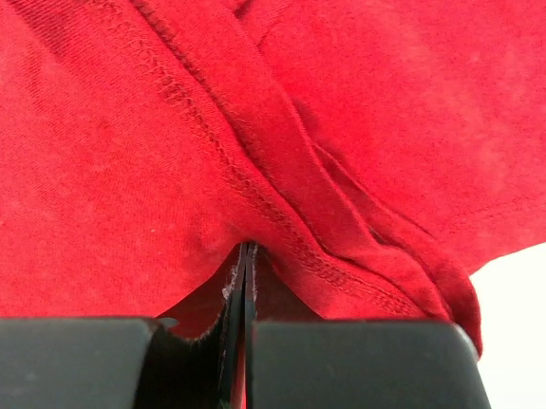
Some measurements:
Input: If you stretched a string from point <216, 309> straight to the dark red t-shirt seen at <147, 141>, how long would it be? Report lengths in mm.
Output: approximately 66 mm
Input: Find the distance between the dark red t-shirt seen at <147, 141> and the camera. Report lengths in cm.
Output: approximately 12.2 cm
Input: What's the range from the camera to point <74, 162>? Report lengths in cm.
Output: approximately 12.3 cm
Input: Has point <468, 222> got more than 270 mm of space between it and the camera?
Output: no
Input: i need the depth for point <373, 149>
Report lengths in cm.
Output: approximately 13.4 cm
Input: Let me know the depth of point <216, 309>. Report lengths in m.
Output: approximately 0.082 m
